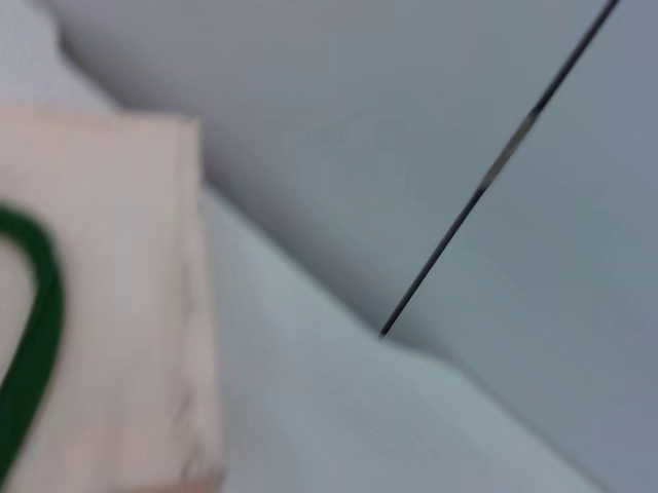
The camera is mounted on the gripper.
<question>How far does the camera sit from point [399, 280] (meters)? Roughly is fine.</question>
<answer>Maybe 0.40m.</answer>
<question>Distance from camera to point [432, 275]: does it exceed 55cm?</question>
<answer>no</answer>
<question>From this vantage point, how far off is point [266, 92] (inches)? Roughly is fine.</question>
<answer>That's 16in.</answer>
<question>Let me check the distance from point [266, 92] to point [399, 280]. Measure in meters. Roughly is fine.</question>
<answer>About 0.15m, straight-line.</answer>
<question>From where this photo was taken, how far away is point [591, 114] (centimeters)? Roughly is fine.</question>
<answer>28cm.</answer>
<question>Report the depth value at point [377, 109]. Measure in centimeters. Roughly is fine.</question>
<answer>35cm or so.</answer>
